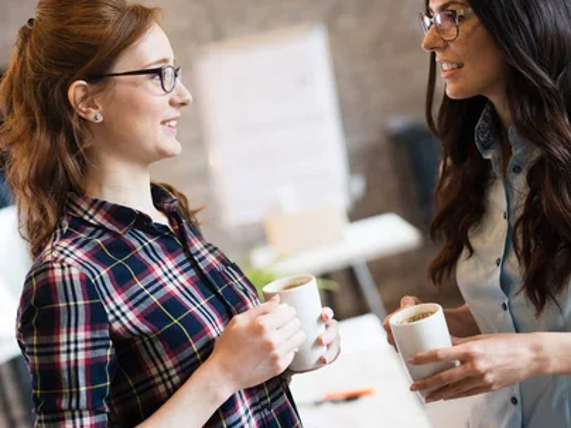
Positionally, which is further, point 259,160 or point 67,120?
point 259,160

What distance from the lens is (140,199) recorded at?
4.16 ft

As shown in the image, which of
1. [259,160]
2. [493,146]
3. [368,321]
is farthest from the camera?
[259,160]

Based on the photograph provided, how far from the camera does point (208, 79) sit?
5.97 meters

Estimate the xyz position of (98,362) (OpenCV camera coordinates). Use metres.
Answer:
(-0.23, 0.19, 1.06)

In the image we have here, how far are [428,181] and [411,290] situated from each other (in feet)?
2.87

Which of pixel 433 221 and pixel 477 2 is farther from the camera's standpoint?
pixel 433 221

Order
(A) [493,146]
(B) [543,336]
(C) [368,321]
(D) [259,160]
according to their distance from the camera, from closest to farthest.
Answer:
1. (B) [543,336]
2. (A) [493,146]
3. (C) [368,321]
4. (D) [259,160]

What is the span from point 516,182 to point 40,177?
0.73 meters

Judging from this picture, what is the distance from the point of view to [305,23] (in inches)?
238

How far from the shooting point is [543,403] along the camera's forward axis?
131cm

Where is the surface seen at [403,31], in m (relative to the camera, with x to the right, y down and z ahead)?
(0.82, -1.27, 6.09)

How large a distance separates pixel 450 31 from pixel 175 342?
63 centimetres

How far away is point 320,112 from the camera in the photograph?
5963 mm

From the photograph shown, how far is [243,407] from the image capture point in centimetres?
120

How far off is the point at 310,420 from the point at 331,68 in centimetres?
441

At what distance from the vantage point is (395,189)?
623cm

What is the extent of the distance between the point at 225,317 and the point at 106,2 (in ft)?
1.57

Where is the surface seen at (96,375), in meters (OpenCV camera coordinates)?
(-0.24, 0.20, 1.06)

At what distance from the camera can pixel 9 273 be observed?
12.6 ft

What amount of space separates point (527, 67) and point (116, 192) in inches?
24.6

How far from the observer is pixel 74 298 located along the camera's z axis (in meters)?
1.06

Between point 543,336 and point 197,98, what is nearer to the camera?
point 543,336
